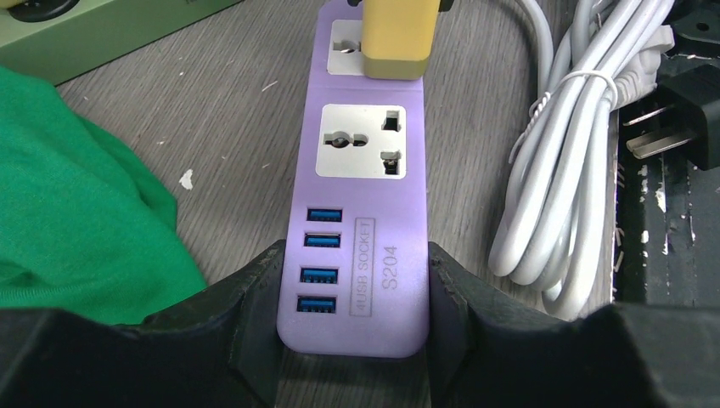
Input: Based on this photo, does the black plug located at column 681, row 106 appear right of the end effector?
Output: Yes.
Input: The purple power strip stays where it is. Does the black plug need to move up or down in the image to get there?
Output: Down.
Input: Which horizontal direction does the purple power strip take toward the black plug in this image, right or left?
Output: Right.
